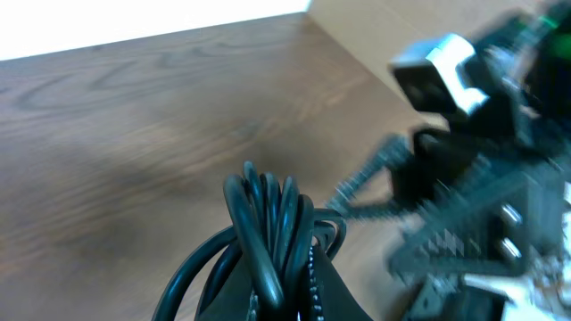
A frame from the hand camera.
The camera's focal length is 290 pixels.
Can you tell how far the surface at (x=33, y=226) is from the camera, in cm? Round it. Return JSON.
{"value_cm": 36}
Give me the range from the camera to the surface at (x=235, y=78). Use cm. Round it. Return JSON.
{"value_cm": 65}
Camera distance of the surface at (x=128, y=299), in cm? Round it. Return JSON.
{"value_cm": 35}
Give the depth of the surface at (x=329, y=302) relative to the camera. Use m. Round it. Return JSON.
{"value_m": 0.06}
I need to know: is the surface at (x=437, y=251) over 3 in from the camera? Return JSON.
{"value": true}
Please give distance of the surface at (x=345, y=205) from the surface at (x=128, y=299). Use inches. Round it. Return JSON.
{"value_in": 12}
